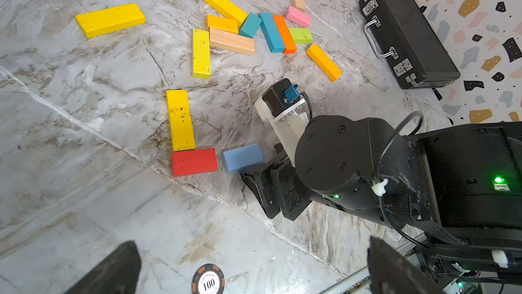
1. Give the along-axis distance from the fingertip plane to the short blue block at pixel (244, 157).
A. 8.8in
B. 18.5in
A. 8.8in
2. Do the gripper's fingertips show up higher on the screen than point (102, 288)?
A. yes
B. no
A. yes
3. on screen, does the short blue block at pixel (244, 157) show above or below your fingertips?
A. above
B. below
A. above
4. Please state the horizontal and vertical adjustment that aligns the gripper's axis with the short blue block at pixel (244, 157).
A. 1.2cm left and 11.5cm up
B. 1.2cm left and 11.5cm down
B. 1.2cm left and 11.5cm down
